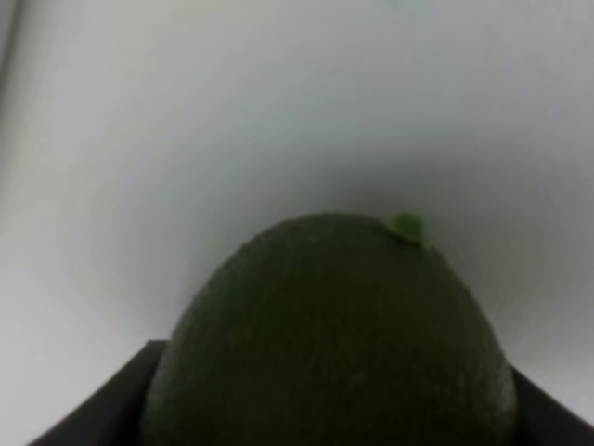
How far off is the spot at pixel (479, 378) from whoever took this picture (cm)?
About 8.8 cm.
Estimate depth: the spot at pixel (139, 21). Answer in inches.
About 4.5 in.
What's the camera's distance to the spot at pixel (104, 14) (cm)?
About 11.3 cm.
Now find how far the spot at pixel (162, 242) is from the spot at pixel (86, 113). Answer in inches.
About 1.3 in.
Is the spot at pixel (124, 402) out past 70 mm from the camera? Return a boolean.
True
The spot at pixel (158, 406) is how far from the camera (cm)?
About 8.7 cm.
